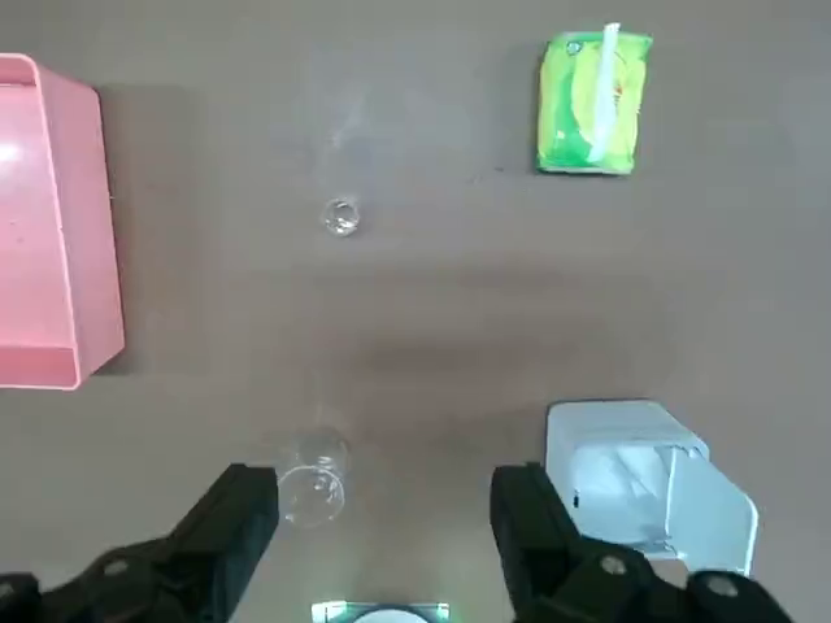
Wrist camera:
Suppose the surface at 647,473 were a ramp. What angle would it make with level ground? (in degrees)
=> 69
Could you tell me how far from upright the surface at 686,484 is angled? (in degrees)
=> 1
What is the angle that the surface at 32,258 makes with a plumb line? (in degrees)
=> 90
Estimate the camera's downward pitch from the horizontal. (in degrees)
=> 76
